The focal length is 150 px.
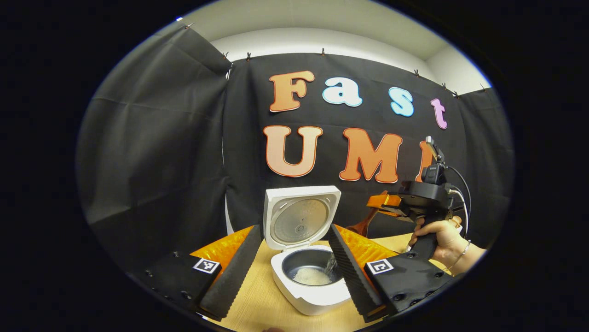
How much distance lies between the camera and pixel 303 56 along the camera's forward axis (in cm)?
72.8

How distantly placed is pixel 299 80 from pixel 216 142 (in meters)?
0.657

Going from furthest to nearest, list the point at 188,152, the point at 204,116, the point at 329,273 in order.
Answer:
1. the point at 204,116
2. the point at 188,152
3. the point at 329,273

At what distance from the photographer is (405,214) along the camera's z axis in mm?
214

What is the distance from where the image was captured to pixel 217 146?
781mm

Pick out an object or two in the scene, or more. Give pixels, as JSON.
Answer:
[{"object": "white rice cooker", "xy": [313, 295]}, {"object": "wooden spoon", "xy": [363, 225]}]

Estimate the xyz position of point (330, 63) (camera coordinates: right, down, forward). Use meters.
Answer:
(0.225, -0.759, 0.703)

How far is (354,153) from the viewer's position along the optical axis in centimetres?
70.2

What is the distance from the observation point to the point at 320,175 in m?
0.750

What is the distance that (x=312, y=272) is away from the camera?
41.4cm

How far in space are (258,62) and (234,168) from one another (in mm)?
870

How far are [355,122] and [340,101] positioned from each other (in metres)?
0.159

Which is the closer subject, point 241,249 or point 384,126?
point 241,249

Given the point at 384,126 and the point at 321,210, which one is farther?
the point at 384,126

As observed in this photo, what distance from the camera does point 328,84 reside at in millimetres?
712

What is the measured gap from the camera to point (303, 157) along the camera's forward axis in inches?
30.23

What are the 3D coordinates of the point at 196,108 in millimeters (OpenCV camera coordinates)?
(-501, -341, 568)

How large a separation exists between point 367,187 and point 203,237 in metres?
0.923
